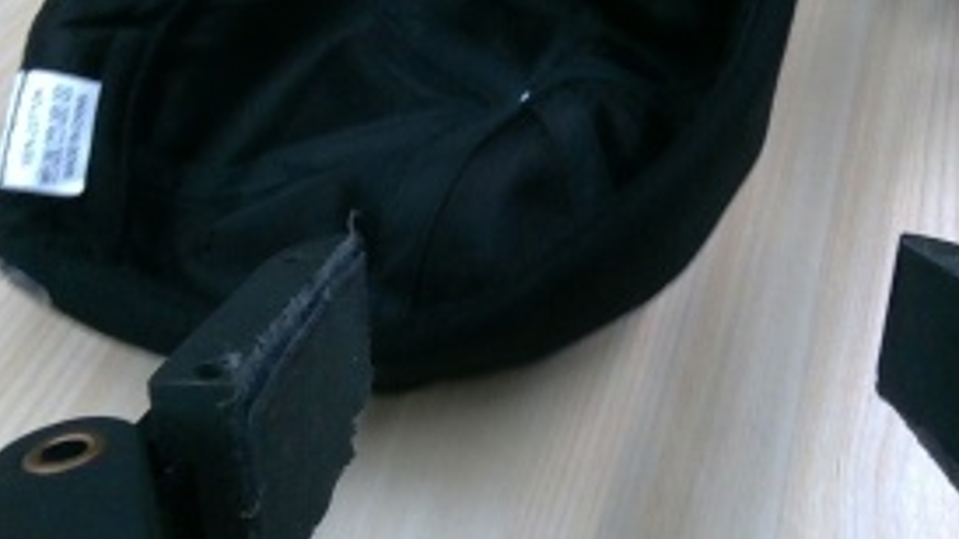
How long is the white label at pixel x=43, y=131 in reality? 3.3 cm
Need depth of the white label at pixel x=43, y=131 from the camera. 19.1 cm
